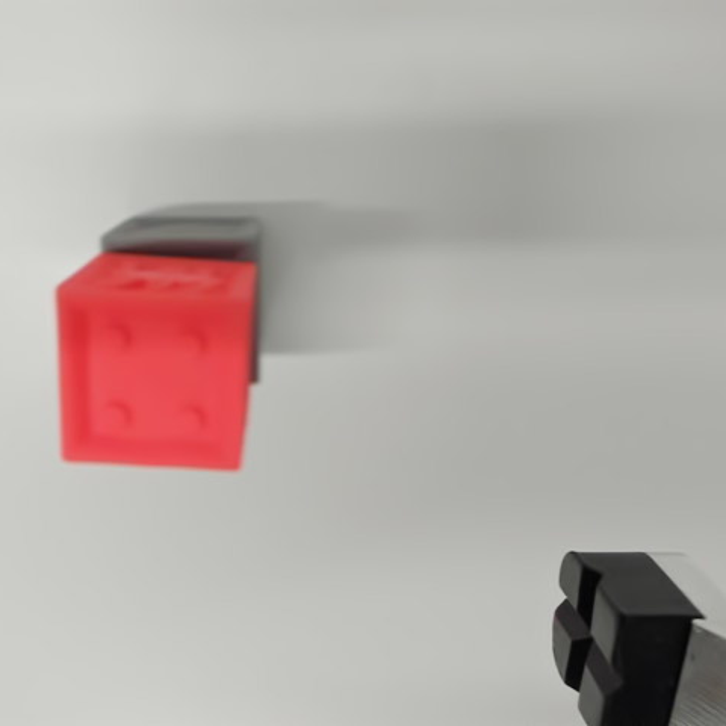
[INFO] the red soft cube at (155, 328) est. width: 0.055 metres
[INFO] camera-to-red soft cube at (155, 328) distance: 0.220 metres
